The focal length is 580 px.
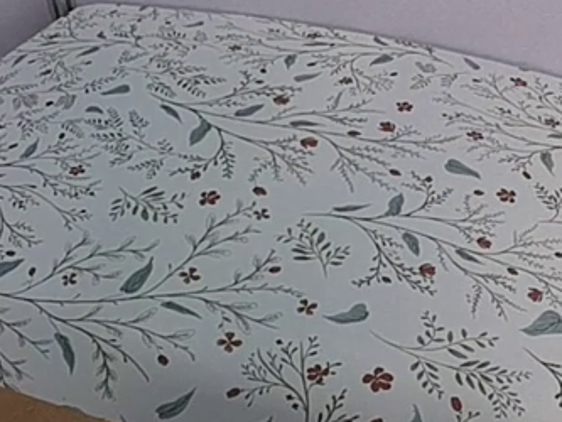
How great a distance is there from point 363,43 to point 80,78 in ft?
1.052

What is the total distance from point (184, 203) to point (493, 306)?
24.0 centimetres

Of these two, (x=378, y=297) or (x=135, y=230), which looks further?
(x=135, y=230)

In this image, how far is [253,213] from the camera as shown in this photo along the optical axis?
42.8cm

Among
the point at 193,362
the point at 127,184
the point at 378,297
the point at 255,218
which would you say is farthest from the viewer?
the point at 127,184

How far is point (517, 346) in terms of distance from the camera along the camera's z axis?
33.4 cm

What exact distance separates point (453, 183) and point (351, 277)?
0.132m

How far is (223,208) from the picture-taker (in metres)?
0.435

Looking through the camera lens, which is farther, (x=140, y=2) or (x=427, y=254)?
(x=140, y=2)

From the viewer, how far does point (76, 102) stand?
1.850 feet

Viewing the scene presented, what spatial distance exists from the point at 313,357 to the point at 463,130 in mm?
271

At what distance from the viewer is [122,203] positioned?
444mm

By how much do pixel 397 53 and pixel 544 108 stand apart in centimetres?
17.2

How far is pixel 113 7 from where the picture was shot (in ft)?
2.473

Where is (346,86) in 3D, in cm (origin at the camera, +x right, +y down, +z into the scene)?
(6.6, -12.2, 55.8)

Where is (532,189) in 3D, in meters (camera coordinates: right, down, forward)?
(0.205, -0.019, 0.441)

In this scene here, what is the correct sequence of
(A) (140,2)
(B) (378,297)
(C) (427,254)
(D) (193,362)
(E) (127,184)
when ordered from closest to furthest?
(D) (193,362), (B) (378,297), (C) (427,254), (E) (127,184), (A) (140,2)

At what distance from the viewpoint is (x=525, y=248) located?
39.5 cm

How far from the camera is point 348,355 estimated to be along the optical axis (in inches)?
13.21

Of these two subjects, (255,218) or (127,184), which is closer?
(255,218)

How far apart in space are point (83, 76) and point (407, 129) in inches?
13.93

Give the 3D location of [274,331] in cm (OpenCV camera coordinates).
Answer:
(-0.4, 7.4, 35.0)

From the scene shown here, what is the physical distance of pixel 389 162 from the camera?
18.47 inches
